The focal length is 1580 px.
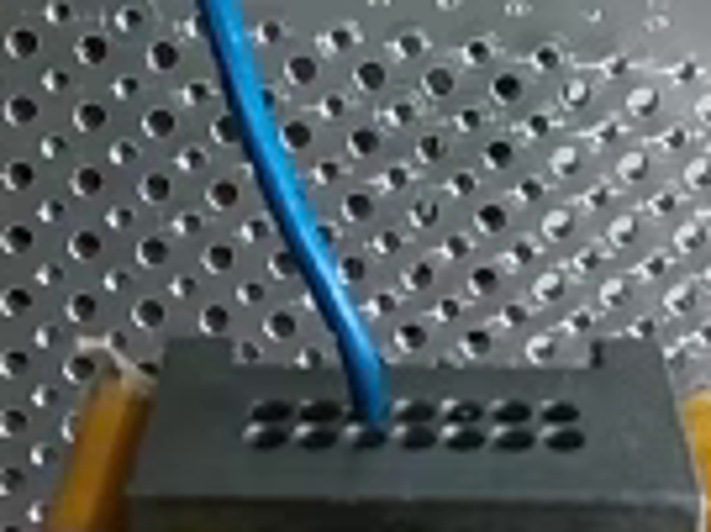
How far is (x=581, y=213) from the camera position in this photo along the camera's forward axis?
0.467 m

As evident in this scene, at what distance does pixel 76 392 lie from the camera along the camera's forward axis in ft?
1.612

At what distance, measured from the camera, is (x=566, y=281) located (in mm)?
475

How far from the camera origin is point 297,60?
456 mm

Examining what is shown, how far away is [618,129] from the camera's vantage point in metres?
0.459

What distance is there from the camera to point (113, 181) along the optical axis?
0.466 m

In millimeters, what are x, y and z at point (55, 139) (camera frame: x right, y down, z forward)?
(-88, -37, 466)

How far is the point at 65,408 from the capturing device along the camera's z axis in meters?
0.493

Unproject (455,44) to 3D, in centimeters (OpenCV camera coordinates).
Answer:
(2.9, -6.3, 45.1)

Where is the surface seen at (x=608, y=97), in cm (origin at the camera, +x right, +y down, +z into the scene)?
(7.3, -4.9, 45.5)

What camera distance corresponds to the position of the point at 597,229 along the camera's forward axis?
469 millimetres

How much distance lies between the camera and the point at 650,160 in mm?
461
